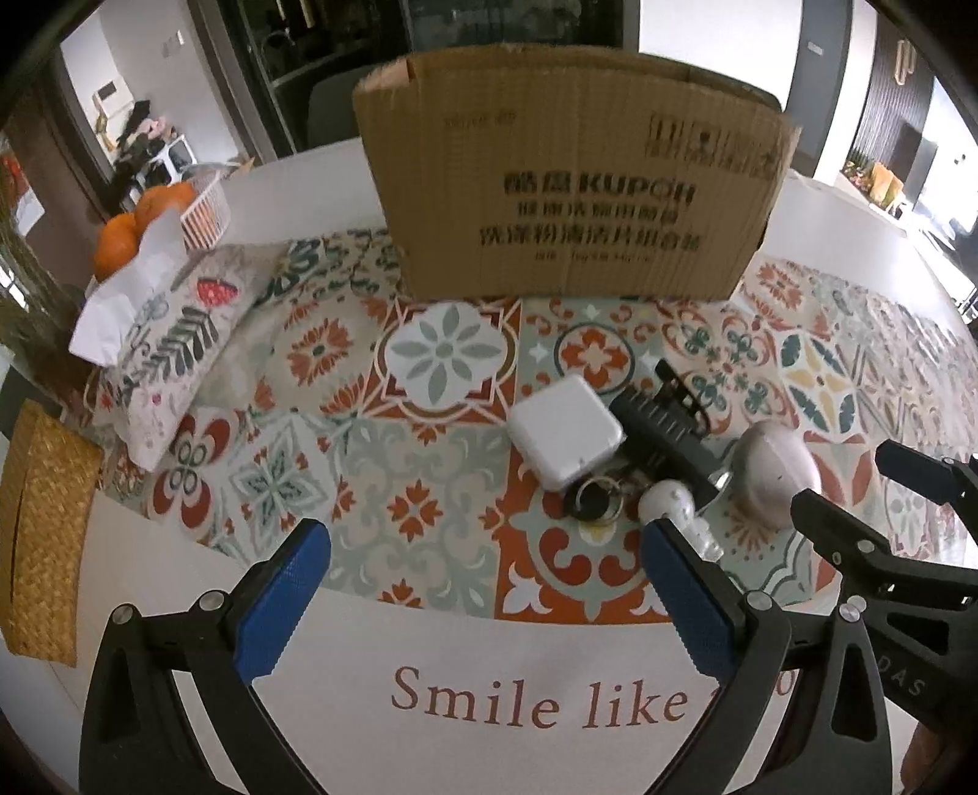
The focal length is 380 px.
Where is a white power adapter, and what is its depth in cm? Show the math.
Position in the image: (562, 428)
Edges: (523, 457), (603, 404)
Span in pixels = sqrt((603 - 523)^2 + (457 - 404)^2) = 96 px
Real span: about 4.6 cm
Distance from the camera = focal length * real span / span in pixels = 380 * 4.6 / 96 = 18.2 cm
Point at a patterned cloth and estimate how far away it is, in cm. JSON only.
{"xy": [351, 404], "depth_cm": 22.1}
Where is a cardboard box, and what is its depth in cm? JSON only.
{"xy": [527, 169], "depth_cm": 15.4}
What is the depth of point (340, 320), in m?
0.256
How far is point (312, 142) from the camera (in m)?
0.498
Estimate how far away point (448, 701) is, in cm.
14.1
